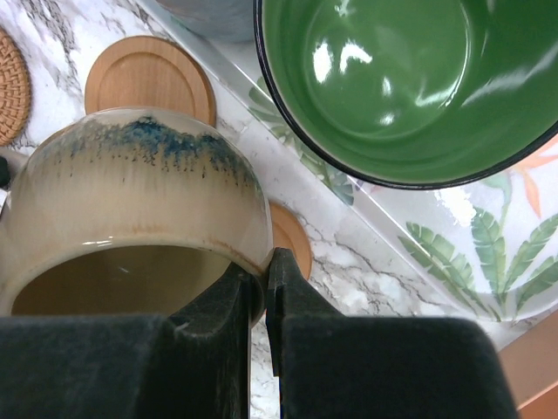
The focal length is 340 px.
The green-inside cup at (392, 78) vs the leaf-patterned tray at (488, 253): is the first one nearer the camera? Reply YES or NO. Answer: YES
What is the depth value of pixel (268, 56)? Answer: 10.4 cm
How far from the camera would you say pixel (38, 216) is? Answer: 9.2 cm
